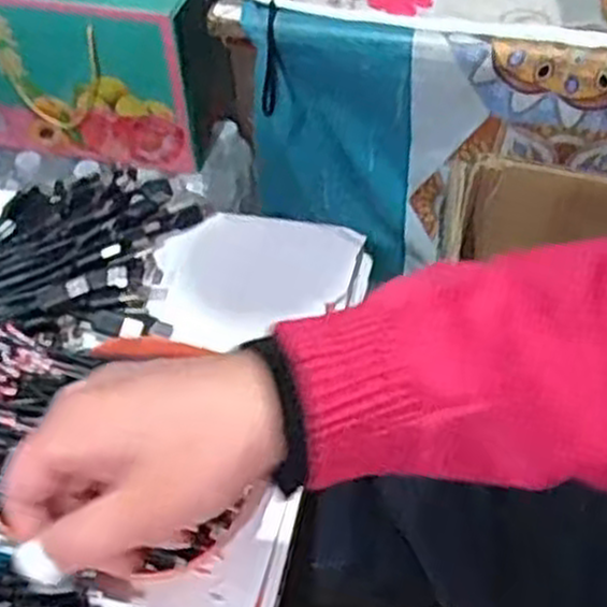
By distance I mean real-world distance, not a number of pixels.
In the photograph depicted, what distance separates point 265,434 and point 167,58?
2.488 ft

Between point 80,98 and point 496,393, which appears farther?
point 80,98

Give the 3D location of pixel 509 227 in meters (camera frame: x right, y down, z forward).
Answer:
(0.222, -0.083, 0.906)

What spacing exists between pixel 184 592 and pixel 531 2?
62.9cm

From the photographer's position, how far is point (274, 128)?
0.92m

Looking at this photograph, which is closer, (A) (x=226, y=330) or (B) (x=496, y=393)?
(B) (x=496, y=393)

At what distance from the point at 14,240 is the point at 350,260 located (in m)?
0.23

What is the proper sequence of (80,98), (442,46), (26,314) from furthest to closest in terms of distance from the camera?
1. (80,98)
2. (442,46)
3. (26,314)

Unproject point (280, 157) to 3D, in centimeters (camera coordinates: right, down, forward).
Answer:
(-2.4, -16.4, 95.3)

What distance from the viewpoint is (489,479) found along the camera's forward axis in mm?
370

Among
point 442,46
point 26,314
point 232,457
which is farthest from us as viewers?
point 442,46

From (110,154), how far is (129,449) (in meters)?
0.85

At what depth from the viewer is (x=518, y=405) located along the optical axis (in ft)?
1.11

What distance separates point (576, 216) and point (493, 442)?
595 mm

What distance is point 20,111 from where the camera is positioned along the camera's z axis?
1117 mm

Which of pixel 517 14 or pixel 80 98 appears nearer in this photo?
pixel 517 14

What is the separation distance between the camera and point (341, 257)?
2.043ft

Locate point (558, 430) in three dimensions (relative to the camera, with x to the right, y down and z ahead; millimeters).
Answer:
(103, 51, 349)

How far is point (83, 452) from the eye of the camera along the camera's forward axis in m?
0.34

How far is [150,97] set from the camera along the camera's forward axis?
1.05 metres

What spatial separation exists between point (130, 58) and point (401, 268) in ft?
1.33

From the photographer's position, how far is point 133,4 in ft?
3.16

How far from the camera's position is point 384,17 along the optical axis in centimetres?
81.5
